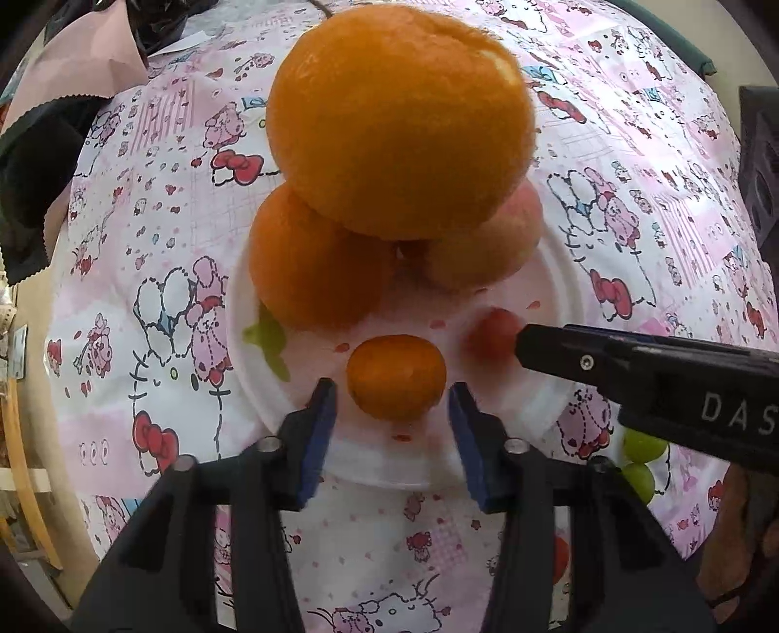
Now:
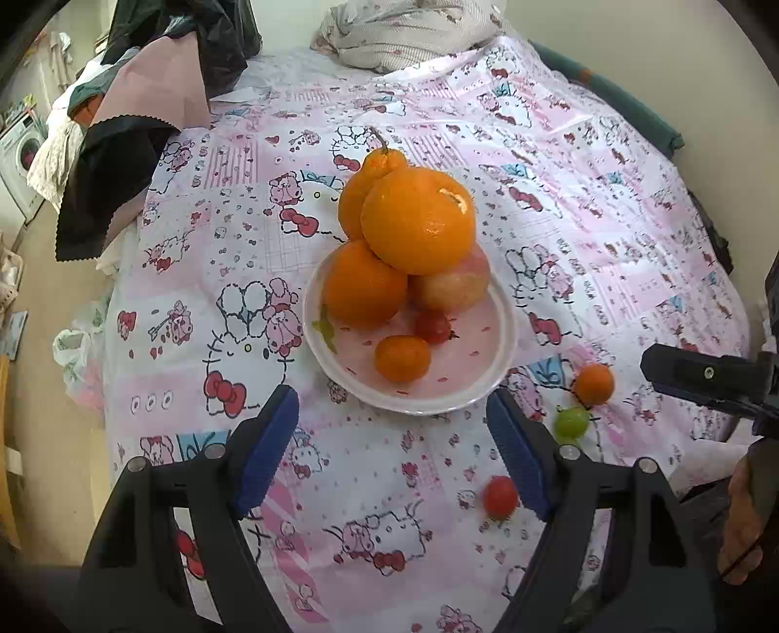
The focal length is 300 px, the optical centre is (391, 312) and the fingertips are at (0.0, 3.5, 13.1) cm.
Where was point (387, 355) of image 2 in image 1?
[366, 375]
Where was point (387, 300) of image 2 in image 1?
[349, 281]
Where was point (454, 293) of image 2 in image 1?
[486, 249]
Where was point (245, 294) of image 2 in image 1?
[163, 291]
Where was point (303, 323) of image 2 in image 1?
[228, 334]
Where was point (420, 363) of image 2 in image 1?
[425, 382]
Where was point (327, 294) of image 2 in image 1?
[256, 281]
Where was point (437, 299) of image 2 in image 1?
[457, 261]
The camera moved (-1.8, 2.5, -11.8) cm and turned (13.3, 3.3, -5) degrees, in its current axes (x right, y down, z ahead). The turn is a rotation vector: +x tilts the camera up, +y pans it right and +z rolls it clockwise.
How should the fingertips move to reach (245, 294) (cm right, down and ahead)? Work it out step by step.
In image 1: (163, 291)
Lens distortion: too large to triangulate
Depth ≈ 26.7 cm
Right of the camera ≈ -14.2 cm
Down from the camera ≈ -1.7 cm
Offset = (right, down, depth) - fingertips = (-14.2, -1.7, 26.7) - (0.0, 3.5, 13.1) = (-14.2, -5.2, 13.6) cm
Would the fingertips close on that exact spot? no
